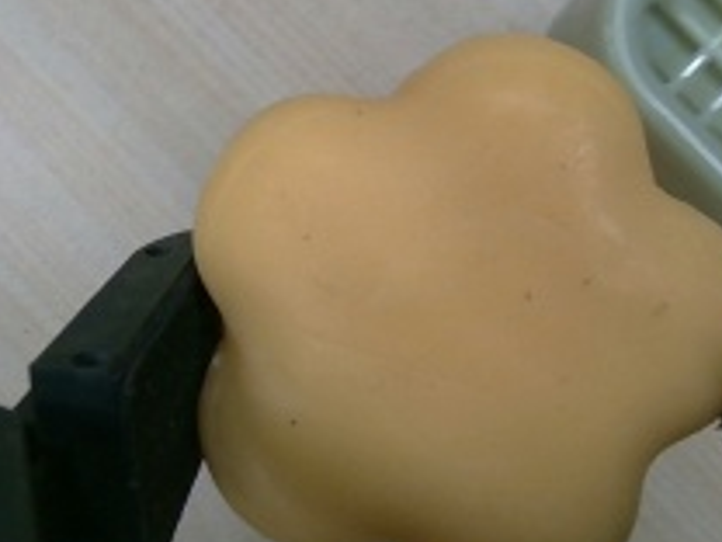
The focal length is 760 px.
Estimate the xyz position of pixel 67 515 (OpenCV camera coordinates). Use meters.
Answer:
(-0.027, 0.022, 0.072)

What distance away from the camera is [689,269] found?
0.246 ft

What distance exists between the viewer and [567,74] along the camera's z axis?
7.5cm

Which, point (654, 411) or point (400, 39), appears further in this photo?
point (400, 39)

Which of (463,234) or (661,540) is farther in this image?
(661,540)

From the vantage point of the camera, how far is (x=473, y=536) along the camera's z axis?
0.240 feet

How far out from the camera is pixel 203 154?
0.16 meters

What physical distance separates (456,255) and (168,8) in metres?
0.11

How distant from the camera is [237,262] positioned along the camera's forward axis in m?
0.08

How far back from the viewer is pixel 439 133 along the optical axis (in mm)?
76

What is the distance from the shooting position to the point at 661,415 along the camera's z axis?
7.5 centimetres

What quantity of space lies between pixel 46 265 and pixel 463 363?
0.12 metres

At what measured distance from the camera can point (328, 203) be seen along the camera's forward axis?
0.07m

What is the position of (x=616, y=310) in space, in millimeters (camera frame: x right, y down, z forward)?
(25, 4, 74)

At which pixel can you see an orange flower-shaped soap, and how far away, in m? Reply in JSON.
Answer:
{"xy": [470, 321], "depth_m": 0.074}

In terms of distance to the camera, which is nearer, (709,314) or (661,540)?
(709,314)

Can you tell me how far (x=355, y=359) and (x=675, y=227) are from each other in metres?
0.04

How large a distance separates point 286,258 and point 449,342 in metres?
0.02
